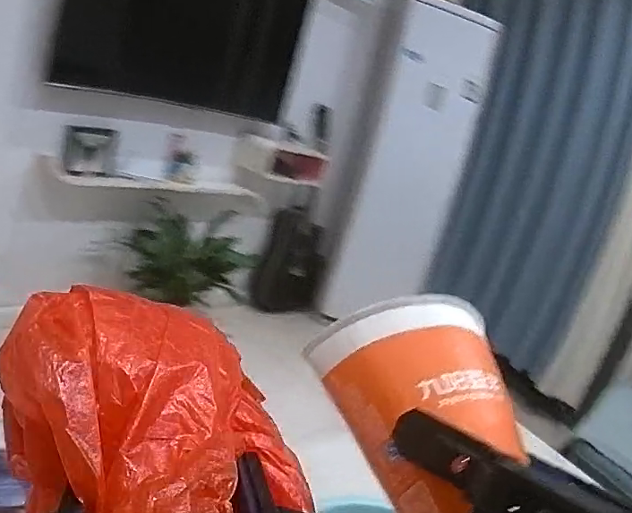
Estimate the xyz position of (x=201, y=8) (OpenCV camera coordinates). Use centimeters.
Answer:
(-36.7, -93.0, 187.4)

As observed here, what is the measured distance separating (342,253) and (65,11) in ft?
5.58

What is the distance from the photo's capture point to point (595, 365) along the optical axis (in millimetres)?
2452

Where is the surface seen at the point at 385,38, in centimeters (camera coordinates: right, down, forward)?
(42.2, -116.0, 279.6)

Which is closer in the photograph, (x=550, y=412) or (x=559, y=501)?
(x=559, y=501)

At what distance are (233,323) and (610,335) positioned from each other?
184.8cm

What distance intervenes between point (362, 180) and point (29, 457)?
259.9 cm

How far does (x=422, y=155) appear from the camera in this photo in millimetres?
2597

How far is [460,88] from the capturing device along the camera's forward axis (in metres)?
2.52

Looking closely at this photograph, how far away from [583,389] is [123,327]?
2828mm

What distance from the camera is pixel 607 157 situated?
7.956ft

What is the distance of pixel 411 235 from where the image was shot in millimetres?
2696

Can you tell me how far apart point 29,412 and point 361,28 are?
2822 millimetres

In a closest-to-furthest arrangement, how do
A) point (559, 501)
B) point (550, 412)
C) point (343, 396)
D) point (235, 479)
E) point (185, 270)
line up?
point (235, 479) → point (559, 501) → point (343, 396) → point (185, 270) → point (550, 412)

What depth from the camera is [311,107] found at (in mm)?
2589

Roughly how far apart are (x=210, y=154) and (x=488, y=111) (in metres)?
1.52

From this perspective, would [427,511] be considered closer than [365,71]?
Yes

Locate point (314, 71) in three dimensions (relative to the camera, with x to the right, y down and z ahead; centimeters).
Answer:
(2.9, -87.4, 251.9)

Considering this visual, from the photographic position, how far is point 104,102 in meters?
1.79

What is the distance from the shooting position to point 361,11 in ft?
8.54

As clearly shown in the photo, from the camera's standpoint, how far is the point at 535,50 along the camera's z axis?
2.63m

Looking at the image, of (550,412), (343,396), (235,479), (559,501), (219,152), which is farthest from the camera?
(550,412)

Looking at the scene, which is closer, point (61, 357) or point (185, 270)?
point (61, 357)
